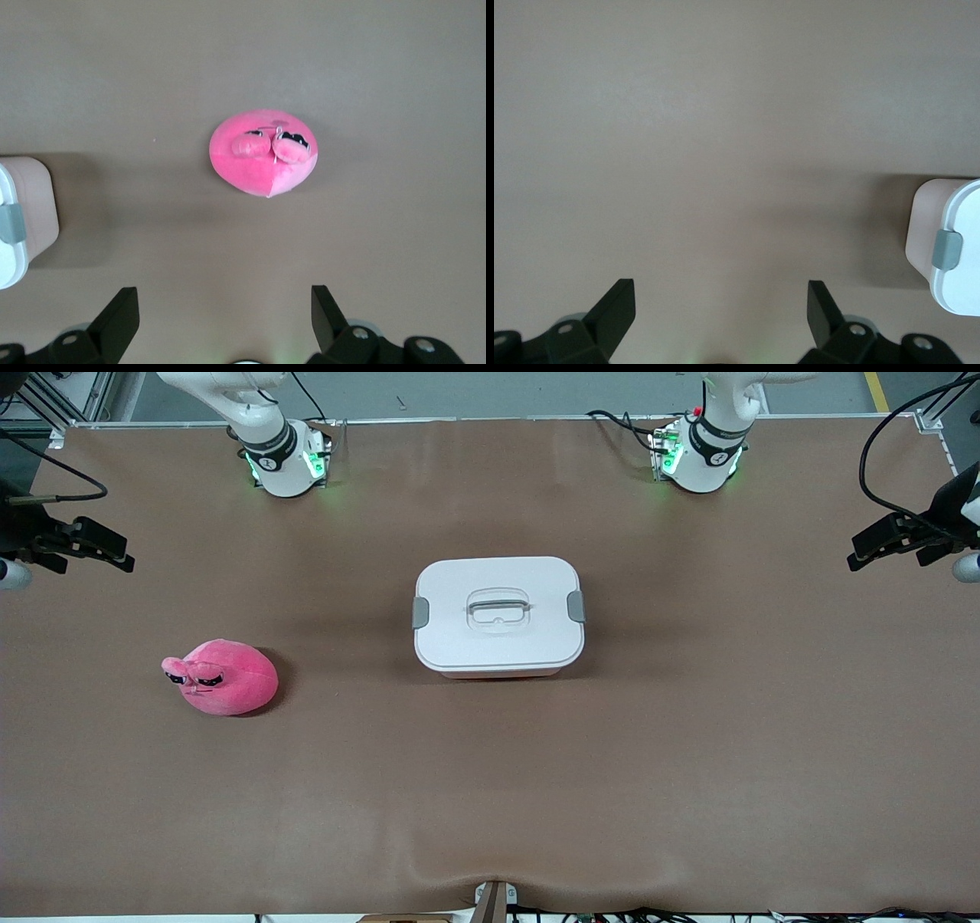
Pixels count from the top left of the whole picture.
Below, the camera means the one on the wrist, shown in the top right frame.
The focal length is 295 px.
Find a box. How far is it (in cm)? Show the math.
Position in the image: (924, 226)
Edges: (942, 179), (942, 307)
Size in the image = 307 − 179 = 128 px
True size ≈ 22.6 cm
Distance = focal length × true size / size in the image = 295 × 22.6 / 128 = 52.1 cm
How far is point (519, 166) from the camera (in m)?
0.61
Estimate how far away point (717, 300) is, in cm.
66.2
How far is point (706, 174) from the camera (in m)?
0.61
